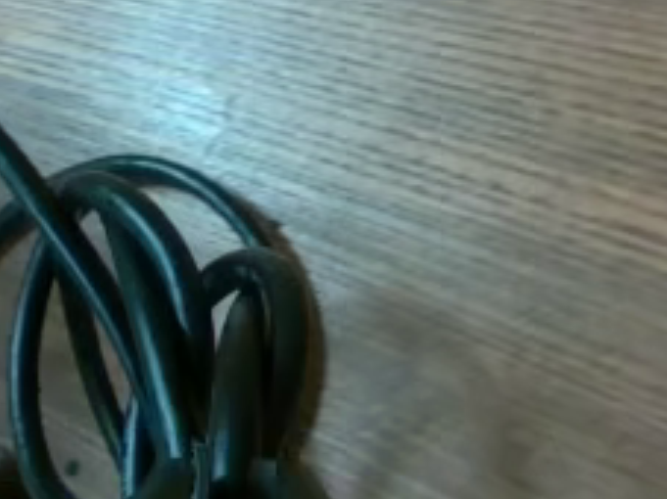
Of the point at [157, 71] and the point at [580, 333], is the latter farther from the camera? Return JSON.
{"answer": false}
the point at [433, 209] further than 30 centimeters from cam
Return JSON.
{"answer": false}
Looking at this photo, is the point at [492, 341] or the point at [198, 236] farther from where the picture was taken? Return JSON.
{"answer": "point at [198, 236]"}
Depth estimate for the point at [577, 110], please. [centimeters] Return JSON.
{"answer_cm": 20.4}
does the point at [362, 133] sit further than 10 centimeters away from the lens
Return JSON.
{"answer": true}
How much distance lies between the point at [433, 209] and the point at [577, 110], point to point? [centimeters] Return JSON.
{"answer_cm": 3.7}
